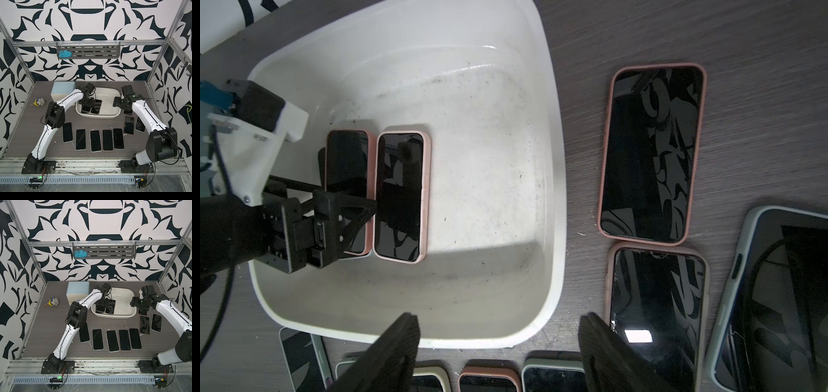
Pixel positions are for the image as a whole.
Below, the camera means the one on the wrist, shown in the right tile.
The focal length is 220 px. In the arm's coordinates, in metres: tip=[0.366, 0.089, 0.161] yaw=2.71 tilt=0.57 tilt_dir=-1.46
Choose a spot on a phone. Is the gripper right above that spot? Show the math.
Phone: pixel (347, 156)
Going straight down, the gripper lands at: (547, 254)
Offset right in the picture ≈ -0.261 m
Offset up in the picture ≈ 0.101 m
Picture right, in the arm's axes = (cos(yaw), sin(yaw)) = (cos(2.71), sin(2.71)) = (-0.908, 0.418)
Picture up, in the arm's axes = (-sin(yaw), cos(yaw)) = (-0.418, -0.908)
Move = offset right · picture right + offset up · picture up = -0.261 · (-0.908, 0.418) + 0.101 · (-0.418, -0.908) = (0.195, -0.201) m
New position = tip + move = (0.366, 0.089) + (0.195, -0.201) = (0.561, -0.112) m
Length of the move = √(0.195² + (-0.201)²) = 0.280 m
Lined up (within 0.02 m)? 0.280 ≥ 0.02, so no
